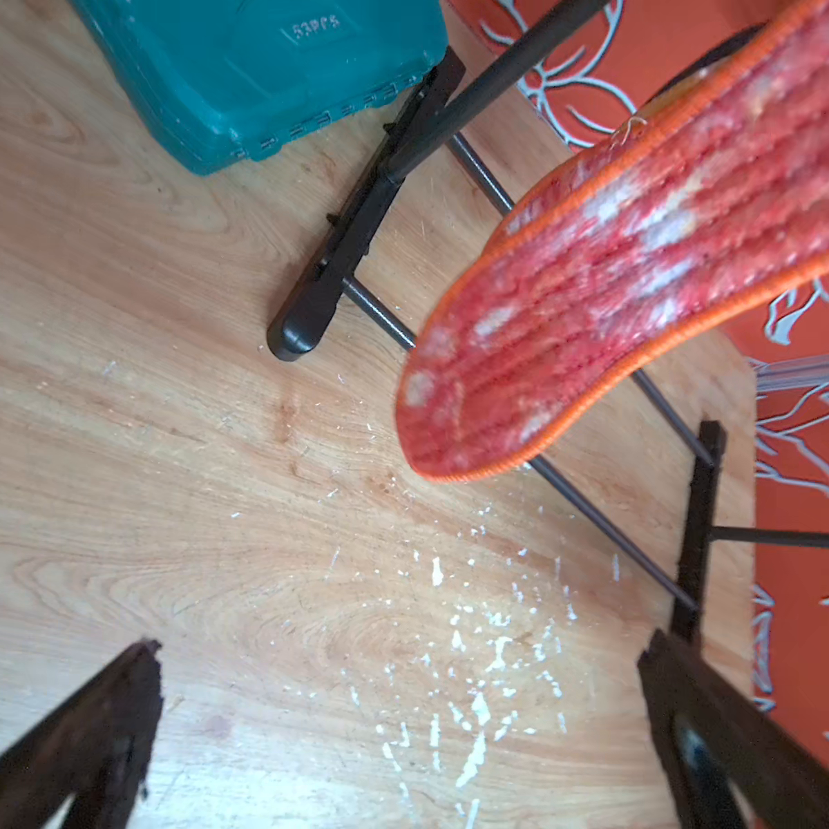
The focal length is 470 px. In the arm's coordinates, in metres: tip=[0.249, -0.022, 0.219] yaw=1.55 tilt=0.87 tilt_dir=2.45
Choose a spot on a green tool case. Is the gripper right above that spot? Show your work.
Green tool case: pixel (233, 73)
Spot straight below the gripper: (167, 555)
Offset right in the image ≈ 0.004 m
Offset up in the image ≈ 0.242 m
Image right, in the arm's axes = (cos(yaw), sin(yaw)) = (cos(1.55), sin(1.55)) = (0.021, 1.000)
Image up, in the arm's axes = (-sin(yaw), cos(yaw)) = (-1.000, 0.021)
Move = offset right × image right + offset up × image up = 0.004 × (0.021, 1.000) + 0.242 × (-1.000, 0.021) = (-0.242, 0.009) m
Target = tip + move = (0.249, -0.022) + (-0.242, 0.009) = (0.007, -0.013) m
Length of the move = √((-0.242)² + 0.009²) = 0.242 m
Lined up (within 0.02 m)? 0.242 ≥ 0.02, so no
